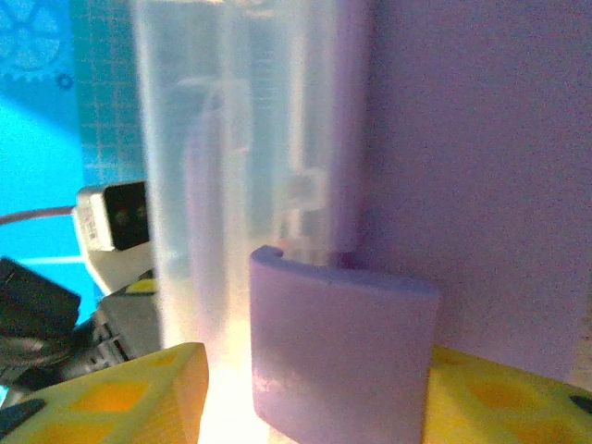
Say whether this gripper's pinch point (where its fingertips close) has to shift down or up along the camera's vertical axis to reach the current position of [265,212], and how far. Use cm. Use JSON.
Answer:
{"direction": "up", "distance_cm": 3.8}

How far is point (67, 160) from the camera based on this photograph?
0.674 metres

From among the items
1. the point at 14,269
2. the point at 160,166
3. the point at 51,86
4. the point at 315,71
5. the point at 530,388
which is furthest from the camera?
the point at 51,86

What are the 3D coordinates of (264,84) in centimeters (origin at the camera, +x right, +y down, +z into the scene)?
(-0.9, -3.7, 9.5)

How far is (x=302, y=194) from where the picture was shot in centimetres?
9.5

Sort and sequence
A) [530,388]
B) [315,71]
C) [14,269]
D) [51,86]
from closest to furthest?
[530,388]
[315,71]
[14,269]
[51,86]

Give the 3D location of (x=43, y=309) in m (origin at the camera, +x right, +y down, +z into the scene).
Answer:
(-0.173, 0.057, 0.244)

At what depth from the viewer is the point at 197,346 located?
87 mm

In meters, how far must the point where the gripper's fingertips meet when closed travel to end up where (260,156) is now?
0.055

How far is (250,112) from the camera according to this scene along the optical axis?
9.8 cm

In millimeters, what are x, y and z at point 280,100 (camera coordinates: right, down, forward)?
(-4, -32, 93)

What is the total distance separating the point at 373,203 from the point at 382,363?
1.55 inches

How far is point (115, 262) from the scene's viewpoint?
0.765 ft

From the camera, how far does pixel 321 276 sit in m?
0.078

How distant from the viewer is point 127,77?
671mm

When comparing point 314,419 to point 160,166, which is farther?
point 160,166

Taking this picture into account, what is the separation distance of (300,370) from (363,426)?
1.8cm

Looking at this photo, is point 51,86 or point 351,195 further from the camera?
point 51,86

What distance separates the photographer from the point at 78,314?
261 millimetres

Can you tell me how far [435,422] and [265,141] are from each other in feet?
0.248

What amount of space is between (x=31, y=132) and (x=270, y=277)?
0.769 metres

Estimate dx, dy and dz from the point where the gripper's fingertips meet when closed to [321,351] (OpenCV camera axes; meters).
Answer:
(0.004, -0.007, -0.013)

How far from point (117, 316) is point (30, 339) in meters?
0.106

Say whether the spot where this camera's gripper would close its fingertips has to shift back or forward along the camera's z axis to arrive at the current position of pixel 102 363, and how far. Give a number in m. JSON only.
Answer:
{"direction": "forward", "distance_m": 0.154}

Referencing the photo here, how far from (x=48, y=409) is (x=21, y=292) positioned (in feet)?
0.747

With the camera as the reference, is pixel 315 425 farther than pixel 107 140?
No

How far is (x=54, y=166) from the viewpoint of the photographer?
670 mm
